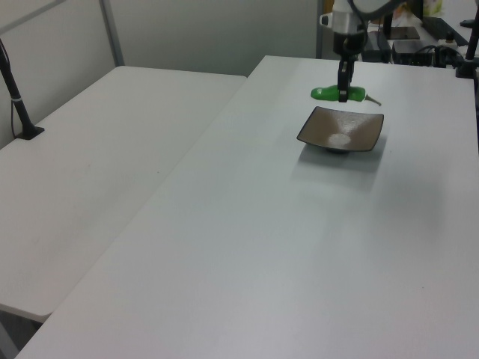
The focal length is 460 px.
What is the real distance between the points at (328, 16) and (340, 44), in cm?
7.8
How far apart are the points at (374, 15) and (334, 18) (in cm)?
15.7
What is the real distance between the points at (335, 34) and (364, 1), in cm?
19.0
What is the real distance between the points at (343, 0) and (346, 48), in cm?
11.3
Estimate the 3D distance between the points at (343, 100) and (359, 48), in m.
0.141
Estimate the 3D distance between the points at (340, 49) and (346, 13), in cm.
8.9
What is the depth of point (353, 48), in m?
1.123
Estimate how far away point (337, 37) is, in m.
1.129
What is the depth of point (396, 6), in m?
0.942
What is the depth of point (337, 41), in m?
1.133
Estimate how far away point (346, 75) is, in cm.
113.4
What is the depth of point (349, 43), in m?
1.117
